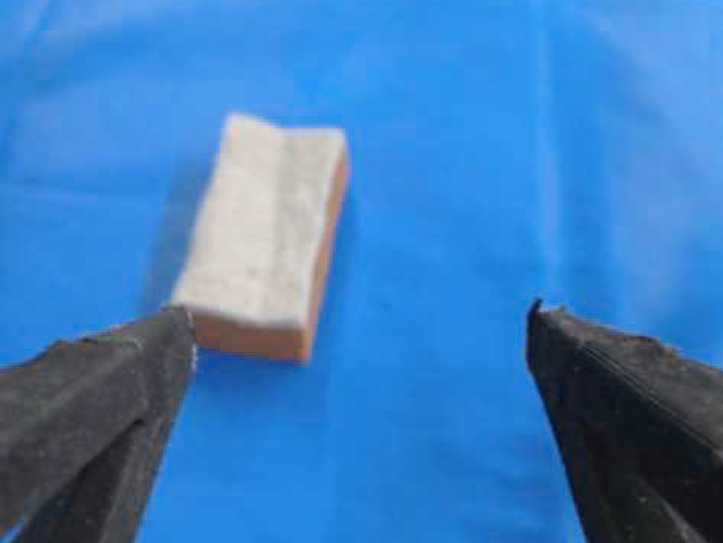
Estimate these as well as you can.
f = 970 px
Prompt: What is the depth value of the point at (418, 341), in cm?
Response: About 39 cm.

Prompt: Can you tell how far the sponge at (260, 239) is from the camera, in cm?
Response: About 38 cm.

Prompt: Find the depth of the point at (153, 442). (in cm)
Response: About 15 cm.

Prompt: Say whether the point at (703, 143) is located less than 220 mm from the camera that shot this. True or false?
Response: False.

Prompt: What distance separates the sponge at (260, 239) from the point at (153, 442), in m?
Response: About 0.24 m.

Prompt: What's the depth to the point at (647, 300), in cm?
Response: About 41 cm.

